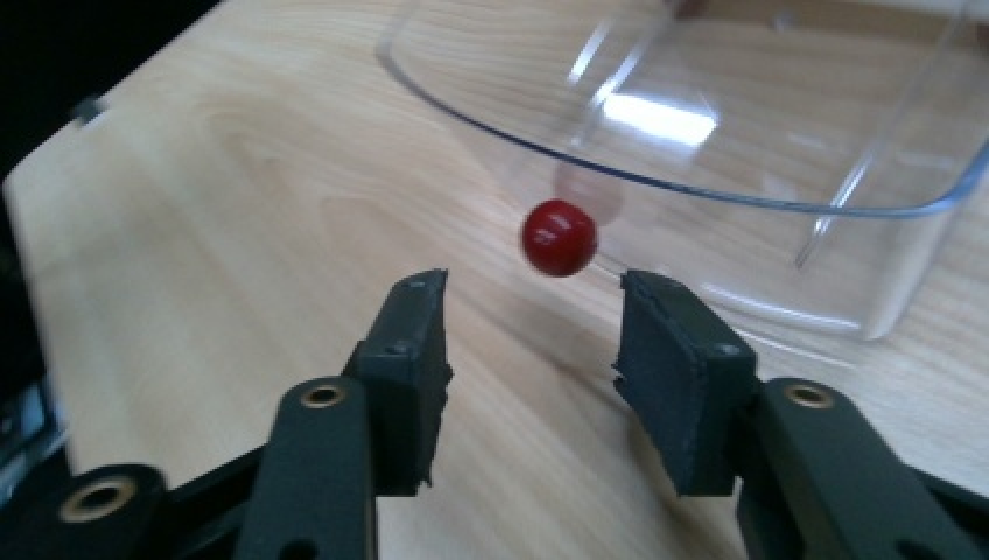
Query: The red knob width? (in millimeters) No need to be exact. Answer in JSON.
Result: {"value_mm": 16}
